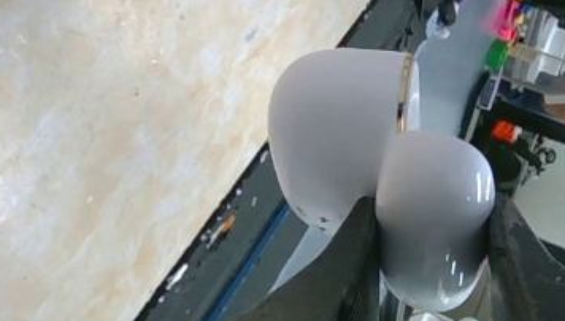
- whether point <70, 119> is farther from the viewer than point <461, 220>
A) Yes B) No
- A)
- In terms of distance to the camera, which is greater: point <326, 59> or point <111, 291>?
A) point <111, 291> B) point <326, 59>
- A)
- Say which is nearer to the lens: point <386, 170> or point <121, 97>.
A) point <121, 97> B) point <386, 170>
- B)
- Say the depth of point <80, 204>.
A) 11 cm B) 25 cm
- B)
